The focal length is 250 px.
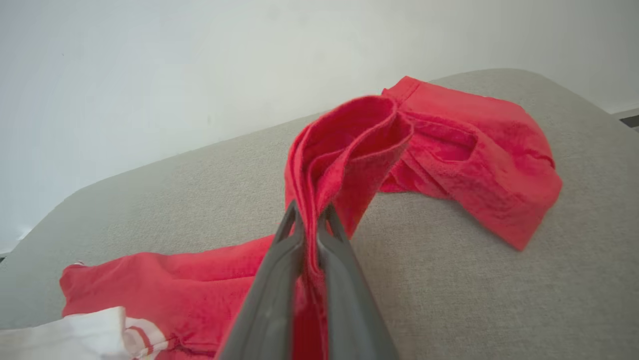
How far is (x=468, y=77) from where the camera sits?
366mm

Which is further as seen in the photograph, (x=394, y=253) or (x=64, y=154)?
(x=64, y=154)

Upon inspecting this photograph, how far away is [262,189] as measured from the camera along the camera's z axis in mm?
307

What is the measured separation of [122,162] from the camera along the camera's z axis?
2.277ft

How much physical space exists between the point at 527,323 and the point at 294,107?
1.728 ft

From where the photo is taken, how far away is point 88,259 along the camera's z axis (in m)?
0.35

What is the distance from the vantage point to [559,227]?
0.16 m

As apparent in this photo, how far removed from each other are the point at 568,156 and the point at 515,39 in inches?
14.18

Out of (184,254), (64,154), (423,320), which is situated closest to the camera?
(423,320)

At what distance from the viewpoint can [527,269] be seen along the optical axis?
15.2cm

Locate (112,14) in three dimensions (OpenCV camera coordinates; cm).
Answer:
(-39.9, -35.6, 44.8)

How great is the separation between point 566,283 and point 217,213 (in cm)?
32.1

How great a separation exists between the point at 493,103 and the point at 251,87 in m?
0.47

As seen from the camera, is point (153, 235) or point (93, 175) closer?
point (153, 235)

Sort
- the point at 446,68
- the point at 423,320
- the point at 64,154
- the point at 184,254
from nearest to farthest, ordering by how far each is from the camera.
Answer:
the point at 423,320 < the point at 184,254 < the point at 446,68 < the point at 64,154

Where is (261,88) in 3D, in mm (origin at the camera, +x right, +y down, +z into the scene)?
(-126, -239, 529)

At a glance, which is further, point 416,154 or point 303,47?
point 303,47

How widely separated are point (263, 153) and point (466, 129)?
28.3cm

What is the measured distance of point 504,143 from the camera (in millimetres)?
183

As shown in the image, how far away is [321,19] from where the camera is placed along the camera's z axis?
0.44 meters

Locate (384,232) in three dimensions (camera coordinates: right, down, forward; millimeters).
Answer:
(54, 27, 205)

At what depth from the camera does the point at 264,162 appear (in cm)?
35.4

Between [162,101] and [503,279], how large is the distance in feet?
2.27
